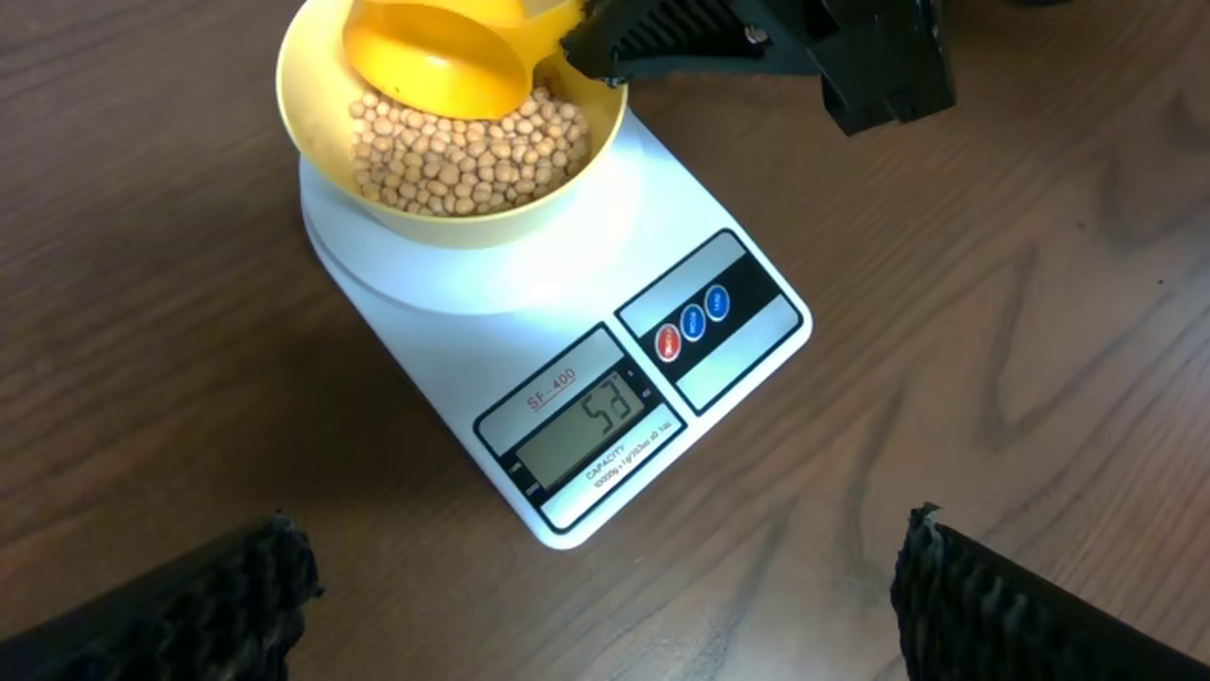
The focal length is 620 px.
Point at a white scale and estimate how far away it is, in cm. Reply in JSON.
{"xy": [587, 337], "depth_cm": 25.2}
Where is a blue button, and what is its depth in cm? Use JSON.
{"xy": [691, 314], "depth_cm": 26.3}
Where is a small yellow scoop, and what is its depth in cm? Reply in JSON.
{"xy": [447, 53], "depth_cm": 21.4}
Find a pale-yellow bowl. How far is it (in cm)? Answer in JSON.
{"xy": [322, 84], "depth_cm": 22.5}
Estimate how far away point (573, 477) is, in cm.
23.8
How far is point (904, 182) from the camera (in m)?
0.320
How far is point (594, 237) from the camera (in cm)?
25.4
